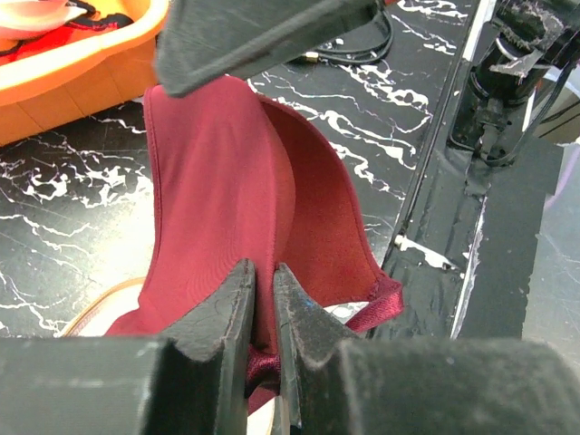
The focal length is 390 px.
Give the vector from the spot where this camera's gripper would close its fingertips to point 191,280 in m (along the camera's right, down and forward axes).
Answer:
(-0.037, 0.011, 0.037)

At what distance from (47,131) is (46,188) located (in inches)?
2.74

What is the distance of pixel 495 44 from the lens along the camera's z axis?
0.397m

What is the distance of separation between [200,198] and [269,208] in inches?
2.13

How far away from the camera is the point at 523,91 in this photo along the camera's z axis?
410 mm

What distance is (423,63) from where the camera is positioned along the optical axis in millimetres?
470

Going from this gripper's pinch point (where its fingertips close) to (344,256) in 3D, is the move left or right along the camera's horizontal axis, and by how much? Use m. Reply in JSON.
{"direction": "right", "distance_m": 0.040}

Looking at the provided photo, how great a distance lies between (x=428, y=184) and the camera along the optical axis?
0.402 m

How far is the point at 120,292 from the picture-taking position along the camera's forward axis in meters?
0.245

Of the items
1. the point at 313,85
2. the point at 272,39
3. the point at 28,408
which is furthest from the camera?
the point at 313,85

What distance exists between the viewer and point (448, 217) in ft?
1.273

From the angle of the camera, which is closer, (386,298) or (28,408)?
(28,408)

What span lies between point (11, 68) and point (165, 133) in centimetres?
20.0

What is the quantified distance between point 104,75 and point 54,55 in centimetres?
5.6

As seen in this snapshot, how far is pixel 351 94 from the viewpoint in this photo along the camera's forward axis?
0.444m

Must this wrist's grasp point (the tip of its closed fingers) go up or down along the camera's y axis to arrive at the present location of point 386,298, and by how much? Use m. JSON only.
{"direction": "down", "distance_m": 0.023}

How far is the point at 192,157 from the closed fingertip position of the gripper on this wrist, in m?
0.075

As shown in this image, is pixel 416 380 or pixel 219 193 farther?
pixel 219 193

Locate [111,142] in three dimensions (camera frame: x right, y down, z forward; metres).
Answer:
(-0.187, -0.078, 0.400)

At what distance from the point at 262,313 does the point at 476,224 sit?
31.9 cm

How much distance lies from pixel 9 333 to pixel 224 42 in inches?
12.94

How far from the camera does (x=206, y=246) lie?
0.180 m

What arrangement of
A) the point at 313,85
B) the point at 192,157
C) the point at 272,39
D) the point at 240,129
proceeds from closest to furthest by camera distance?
the point at 272,39, the point at 240,129, the point at 192,157, the point at 313,85

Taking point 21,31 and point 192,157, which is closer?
point 192,157

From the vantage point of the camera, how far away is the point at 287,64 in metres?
0.457

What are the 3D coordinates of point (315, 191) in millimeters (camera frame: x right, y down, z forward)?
(14, -14, 219)

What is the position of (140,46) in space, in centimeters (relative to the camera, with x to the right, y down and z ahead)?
(-13.8, -15.7, 35.2)
